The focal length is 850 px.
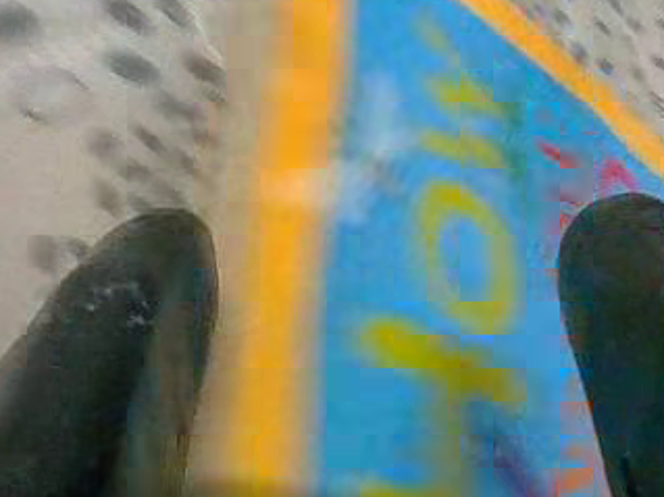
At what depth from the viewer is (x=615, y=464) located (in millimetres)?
88

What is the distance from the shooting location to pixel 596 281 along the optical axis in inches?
3.55

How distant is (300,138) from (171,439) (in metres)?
0.07

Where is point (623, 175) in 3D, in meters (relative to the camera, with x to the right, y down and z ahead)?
(0.075, -0.019, 0.218)

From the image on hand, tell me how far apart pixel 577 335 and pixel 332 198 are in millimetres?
52

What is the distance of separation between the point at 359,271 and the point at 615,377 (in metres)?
0.06

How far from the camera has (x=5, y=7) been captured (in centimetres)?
11.8

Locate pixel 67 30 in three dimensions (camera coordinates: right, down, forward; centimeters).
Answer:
(-3.9, -3.2, 12.3)

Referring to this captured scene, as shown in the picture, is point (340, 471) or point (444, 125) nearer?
point (340, 471)

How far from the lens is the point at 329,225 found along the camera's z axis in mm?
138

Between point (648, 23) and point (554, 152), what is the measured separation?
4.05 inches

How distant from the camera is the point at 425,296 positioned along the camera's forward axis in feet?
0.48

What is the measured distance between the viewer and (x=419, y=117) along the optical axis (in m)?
0.16

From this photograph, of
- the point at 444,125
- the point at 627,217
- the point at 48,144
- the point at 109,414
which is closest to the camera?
the point at 109,414

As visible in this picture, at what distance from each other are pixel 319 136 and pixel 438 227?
0.03 metres

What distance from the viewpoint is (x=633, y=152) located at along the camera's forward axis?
229 millimetres

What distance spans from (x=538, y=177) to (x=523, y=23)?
44 mm

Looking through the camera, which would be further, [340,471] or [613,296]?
[340,471]

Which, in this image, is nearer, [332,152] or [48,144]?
[48,144]

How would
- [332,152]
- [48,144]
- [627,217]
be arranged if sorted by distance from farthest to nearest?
[332,152] > [48,144] > [627,217]

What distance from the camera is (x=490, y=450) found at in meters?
0.14

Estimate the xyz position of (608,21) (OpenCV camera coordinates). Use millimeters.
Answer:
(82, -68, 248)

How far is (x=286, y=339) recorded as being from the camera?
125mm
